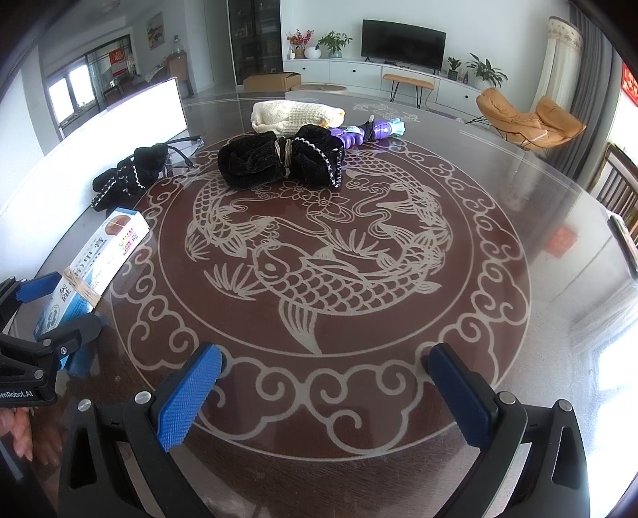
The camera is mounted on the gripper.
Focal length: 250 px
The distance between the camera and pixel x=360, y=335 comes out to 12.0 centimetres.
Of pixel x=200, y=315 and pixel x=186, y=457, the one sitting further away is pixel x=200, y=315.
Given pixel x=251, y=252 and pixel x=489, y=338, the farther one from the lens is pixel x=251, y=252.
Pixel x=251, y=252 lies at a distance from pixel x=489, y=338 of about 15.5 centimetres.
